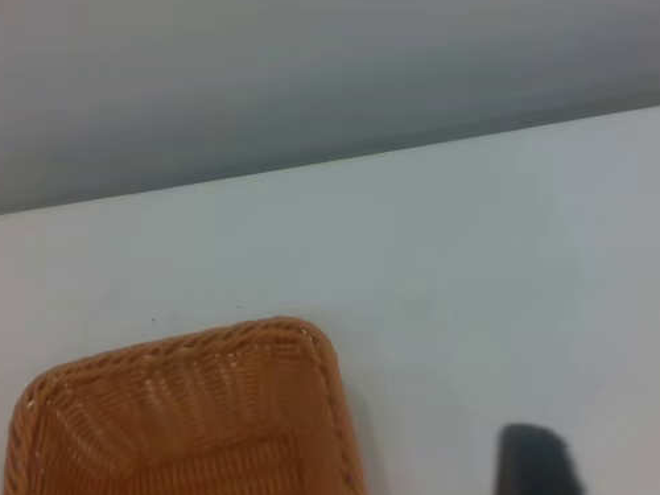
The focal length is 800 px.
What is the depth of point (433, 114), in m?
0.768
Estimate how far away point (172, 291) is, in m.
0.643
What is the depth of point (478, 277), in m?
0.607
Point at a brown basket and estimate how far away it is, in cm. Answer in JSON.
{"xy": [193, 452], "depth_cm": 54.6}
